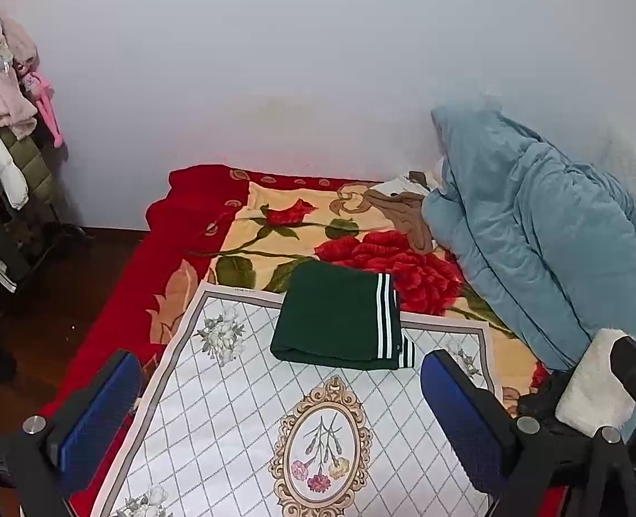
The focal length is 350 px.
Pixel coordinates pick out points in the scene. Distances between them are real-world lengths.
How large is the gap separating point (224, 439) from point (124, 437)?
0.723ft

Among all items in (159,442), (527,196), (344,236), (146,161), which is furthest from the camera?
(146,161)

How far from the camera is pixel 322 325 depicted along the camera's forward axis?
0.777 m

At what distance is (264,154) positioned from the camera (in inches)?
49.81

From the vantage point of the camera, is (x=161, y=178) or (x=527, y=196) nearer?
(x=527, y=196)

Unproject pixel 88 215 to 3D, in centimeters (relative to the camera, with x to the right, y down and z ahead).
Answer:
(-120.0, -22.4, 151.8)

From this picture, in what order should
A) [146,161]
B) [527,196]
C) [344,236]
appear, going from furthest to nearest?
[146,161], [344,236], [527,196]

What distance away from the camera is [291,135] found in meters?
1.206

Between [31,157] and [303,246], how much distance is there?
1157 mm

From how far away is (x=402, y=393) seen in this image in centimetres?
70.3

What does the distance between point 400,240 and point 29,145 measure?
1.456 meters

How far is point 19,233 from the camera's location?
1348 mm

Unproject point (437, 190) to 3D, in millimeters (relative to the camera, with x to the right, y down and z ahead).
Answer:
(396, -218, 1075)

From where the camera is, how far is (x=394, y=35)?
0.921 metres

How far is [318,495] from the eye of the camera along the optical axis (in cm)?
54.2

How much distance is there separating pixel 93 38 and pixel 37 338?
128.2 cm

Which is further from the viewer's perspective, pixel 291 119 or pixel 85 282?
pixel 85 282

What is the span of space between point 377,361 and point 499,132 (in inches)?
30.41

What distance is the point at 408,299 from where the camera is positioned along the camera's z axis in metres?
0.901

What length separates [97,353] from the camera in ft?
2.279

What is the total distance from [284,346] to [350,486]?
1.098 feet

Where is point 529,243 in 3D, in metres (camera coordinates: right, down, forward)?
(0.581, -0.037, 0.817)

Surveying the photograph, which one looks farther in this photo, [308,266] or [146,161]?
[146,161]
